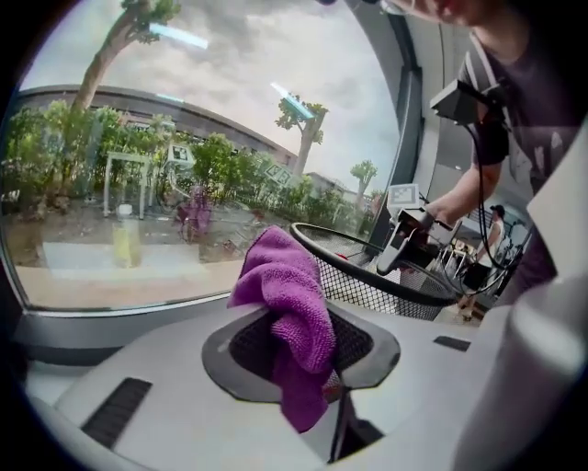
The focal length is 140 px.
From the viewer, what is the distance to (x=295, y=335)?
71 millimetres

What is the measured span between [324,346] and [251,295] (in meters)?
0.06

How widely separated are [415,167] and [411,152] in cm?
94.8

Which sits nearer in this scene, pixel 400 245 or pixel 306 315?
pixel 306 315

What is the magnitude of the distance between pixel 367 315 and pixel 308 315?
0.03m

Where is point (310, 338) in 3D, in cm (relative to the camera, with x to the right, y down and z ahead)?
(0.9, 6.1, 6.9)

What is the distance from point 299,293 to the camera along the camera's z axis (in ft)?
0.26

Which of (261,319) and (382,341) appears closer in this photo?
(382,341)

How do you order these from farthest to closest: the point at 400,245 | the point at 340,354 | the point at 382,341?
the point at 400,245
the point at 340,354
the point at 382,341

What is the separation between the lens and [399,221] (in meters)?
0.22

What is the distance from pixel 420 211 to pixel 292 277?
0.851 ft

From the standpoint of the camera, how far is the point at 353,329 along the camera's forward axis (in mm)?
61

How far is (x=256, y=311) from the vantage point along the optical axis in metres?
0.08

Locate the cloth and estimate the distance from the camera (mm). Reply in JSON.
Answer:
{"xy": [287, 309], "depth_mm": 76}

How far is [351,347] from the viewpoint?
0.199ft

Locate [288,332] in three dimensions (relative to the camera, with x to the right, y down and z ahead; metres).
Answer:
(-0.004, 0.058, 0.071)

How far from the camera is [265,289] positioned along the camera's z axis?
3.31 inches

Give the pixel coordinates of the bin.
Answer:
(367, 283)

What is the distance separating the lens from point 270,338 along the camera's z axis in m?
0.08
